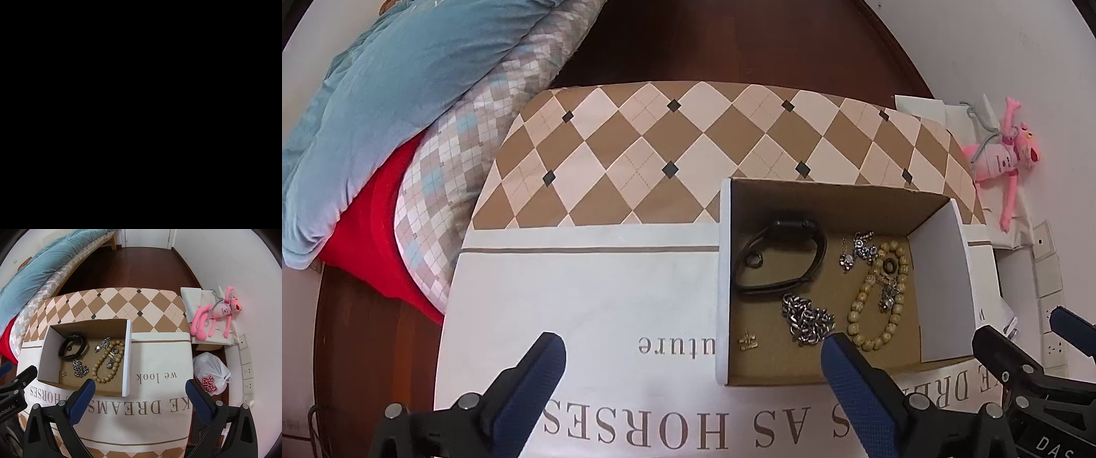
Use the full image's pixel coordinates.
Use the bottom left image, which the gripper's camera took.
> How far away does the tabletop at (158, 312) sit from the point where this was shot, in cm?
about 26.3 cm
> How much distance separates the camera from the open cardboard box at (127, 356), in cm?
about 15.1 cm
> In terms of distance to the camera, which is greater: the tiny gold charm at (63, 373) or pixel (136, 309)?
pixel (136, 309)
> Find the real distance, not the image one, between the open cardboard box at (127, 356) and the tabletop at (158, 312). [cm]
about 16.6 cm
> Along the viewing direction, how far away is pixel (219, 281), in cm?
about 54.6 cm
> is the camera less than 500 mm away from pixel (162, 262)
no
